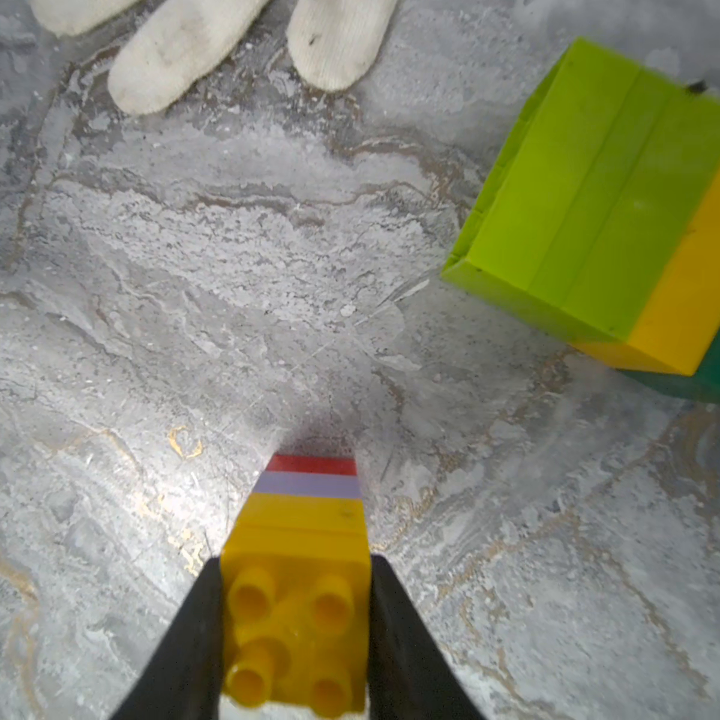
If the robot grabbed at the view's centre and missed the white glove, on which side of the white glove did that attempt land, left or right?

right

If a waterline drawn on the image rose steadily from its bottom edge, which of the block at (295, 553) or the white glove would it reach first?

the block

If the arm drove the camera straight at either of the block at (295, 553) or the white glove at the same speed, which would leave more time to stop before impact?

the white glove

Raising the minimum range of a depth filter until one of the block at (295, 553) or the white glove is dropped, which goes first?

the block

